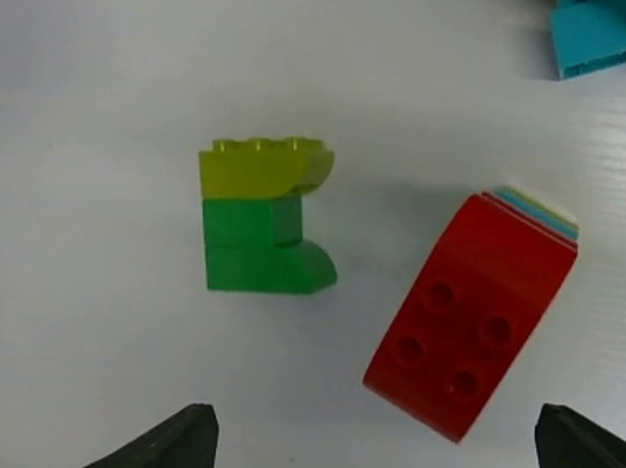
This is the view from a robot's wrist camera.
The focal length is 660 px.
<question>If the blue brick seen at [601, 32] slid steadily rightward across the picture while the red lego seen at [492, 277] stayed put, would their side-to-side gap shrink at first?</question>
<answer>no</answer>
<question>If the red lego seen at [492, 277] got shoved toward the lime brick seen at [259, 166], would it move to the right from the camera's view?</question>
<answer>no</answer>
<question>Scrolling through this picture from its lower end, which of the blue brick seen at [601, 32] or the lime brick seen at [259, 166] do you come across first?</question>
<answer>the lime brick</answer>
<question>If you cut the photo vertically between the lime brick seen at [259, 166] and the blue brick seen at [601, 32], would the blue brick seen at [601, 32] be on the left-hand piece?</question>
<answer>no</answer>
